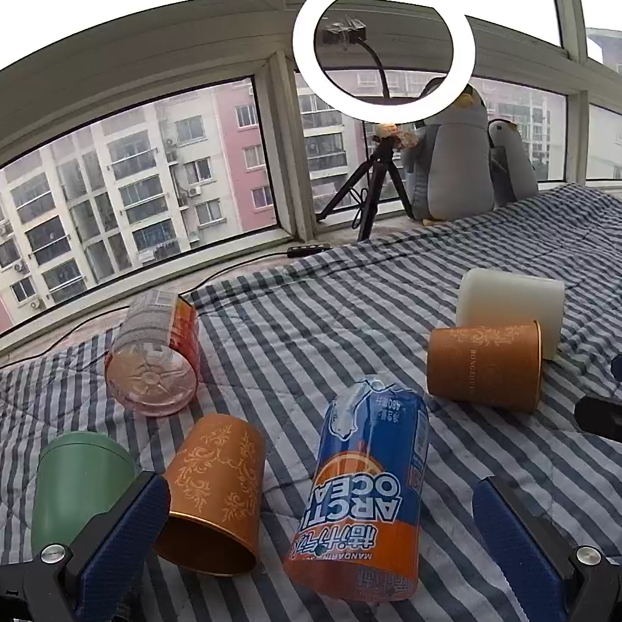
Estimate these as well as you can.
Which half of the photo should I crop off to remove the orange patterned cup located at (216, 503), right or left?
A: right
B: left
B: left
Suppose the arm on whichever side of the frame is closer handles the green cup located at (81, 488). Is that the right-side arm?
A: yes
B: no
B: no
If the arm must approach the orange patterned cup located at (216, 503) from the side without crossing over the Arctic Ocean bottle located at (369, 491) in the image, should it come from the right or left?
A: left
B: right
A: left
Putting the green cup located at (81, 488) and the Arctic Ocean bottle located at (369, 491) in a lunchbox without changing their sideways order in the image, on which side does the Arctic Ocean bottle located at (369, 491) end up: left or right?
A: left
B: right
B: right
